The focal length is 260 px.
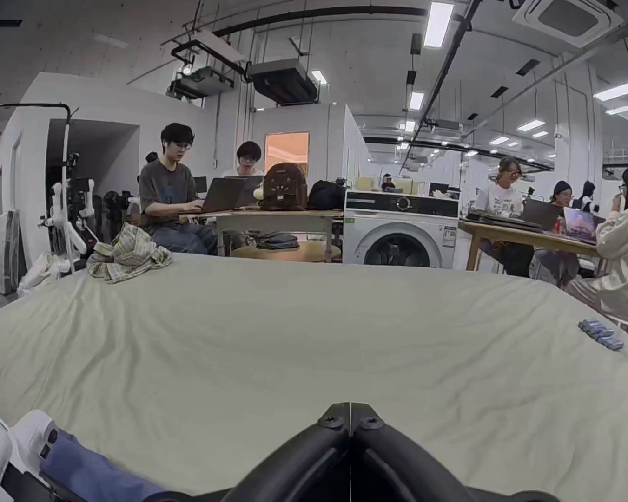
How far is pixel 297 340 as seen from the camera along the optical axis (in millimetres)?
434

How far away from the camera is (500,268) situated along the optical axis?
6.258 ft

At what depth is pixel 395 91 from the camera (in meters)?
6.550

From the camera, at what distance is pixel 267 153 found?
6.302 meters

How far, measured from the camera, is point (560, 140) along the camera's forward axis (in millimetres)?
3980

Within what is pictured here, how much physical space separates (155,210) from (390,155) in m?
7.192

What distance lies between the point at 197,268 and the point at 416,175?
24.657 ft

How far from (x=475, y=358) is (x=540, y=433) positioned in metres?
0.177

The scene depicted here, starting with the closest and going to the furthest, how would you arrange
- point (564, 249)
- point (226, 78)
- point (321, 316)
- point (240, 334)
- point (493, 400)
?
point (493, 400)
point (240, 334)
point (321, 316)
point (564, 249)
point (226, 78)

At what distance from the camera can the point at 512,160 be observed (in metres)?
1.709

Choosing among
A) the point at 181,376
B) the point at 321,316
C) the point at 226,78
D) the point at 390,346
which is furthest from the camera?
the point at 226,78

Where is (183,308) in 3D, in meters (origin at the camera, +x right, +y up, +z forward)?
(-0.303, -0.121, 0.558)

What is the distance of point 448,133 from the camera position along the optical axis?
6.949 meters

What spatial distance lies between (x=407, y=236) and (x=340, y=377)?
3.528 feet

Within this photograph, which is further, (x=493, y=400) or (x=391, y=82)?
(x=391, y=82)

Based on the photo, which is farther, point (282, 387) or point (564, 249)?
point (564, 249)

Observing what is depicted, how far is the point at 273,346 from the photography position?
41.3 cm

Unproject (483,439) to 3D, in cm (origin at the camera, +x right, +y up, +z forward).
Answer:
(18.3, -20.4, 19.6)

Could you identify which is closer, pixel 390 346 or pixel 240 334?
pixel 390 346

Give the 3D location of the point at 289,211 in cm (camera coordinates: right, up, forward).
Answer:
(-12.8, 20.8, 138.8)

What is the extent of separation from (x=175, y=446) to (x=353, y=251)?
1226mm

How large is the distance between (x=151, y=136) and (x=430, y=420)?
5.814 m

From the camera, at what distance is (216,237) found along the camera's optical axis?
71.32 inches
